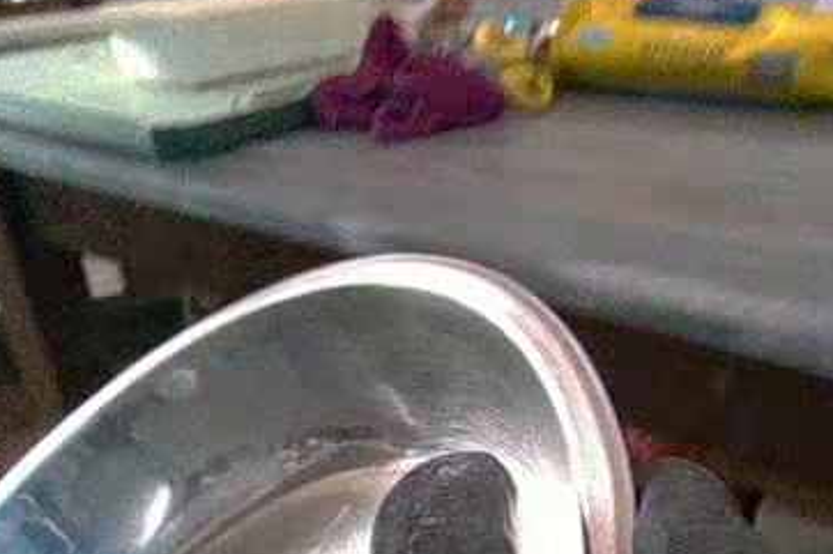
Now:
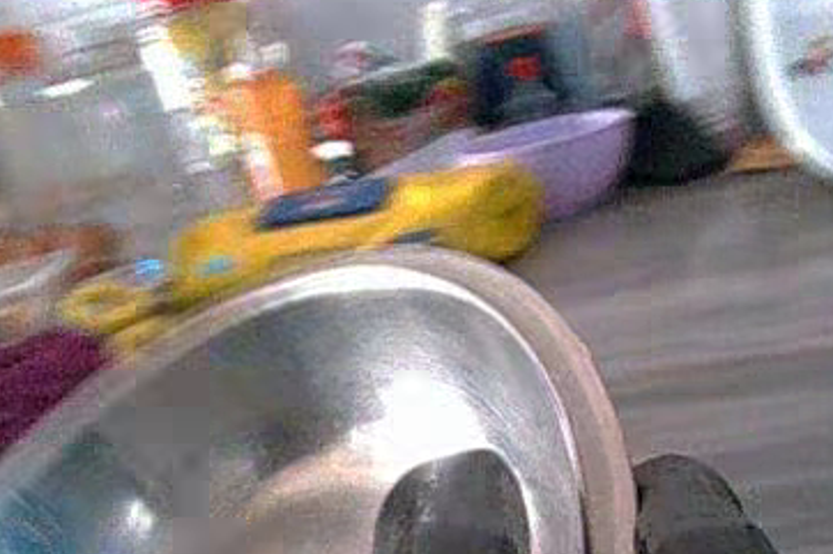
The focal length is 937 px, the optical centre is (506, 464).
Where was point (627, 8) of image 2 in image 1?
out of view
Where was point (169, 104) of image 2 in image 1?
out of view
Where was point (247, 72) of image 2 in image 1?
out of view
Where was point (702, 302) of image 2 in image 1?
out of view
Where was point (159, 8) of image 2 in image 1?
out of view
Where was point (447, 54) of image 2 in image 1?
out of view
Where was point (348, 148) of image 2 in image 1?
out of view
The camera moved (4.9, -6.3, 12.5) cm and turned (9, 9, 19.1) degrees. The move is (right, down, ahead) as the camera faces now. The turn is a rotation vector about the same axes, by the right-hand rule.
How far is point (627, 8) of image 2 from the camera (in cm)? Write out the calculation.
Same point in image 1: out of view, so can't triangulate
Depth by eye ~ 73.3 cm
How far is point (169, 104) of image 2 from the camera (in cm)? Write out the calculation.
Same point in image 1: out of view, so can't triangulate
Depth by eye ~ 85.9 cm
